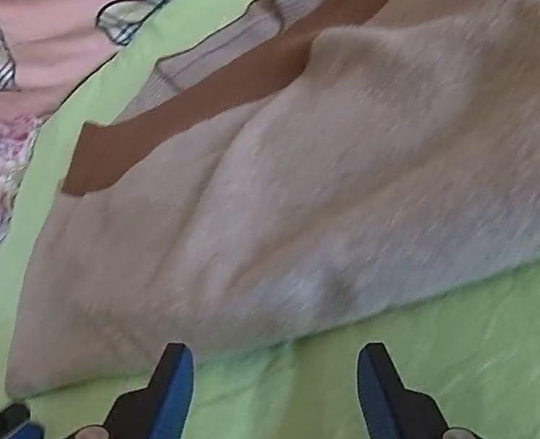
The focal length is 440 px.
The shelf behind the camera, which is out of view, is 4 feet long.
1. Figure out whether point x=450, y=102 or point x=517, y=252 is nearer the camera.
I'd say point x=517, y=252.
2. How far apart are point x=460, y=314 and the folded beige garment at x=386, y=170 in real space, point to point?
Close to 2.6 inches.
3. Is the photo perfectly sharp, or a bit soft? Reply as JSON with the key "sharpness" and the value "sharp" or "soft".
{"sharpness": "soft"}
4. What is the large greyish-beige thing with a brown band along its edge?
It is a knitted garment, probably a sweater.
5. Estimate how far from the lens the folded beige garment at x=386, y=170 is.
Depth: 6.7 inches.
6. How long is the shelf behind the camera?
4 feet
7. Who is nearer to the camera, point x=373, y=89 or point x=3, y=428?
It's point x=373, y=89.
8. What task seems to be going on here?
Probably folding or handling clothes
